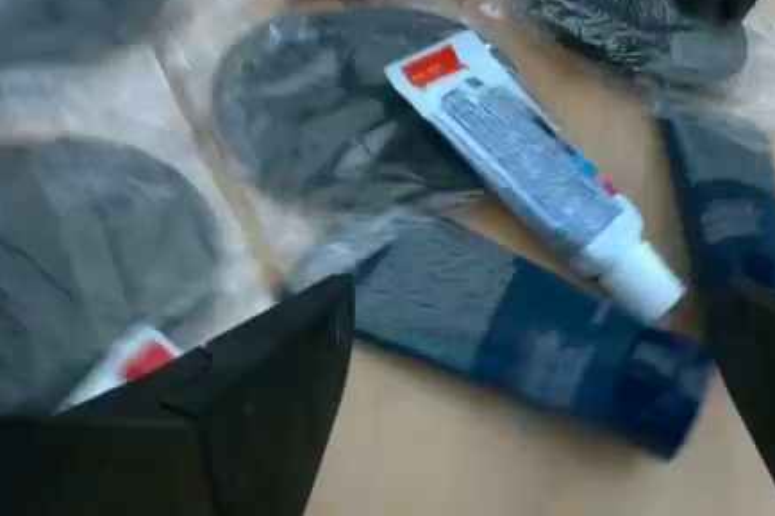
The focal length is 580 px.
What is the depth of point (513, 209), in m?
0.165
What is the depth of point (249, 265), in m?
0.151
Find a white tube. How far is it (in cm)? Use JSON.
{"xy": [452, 79], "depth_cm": 17.5}
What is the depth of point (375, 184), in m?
0.169
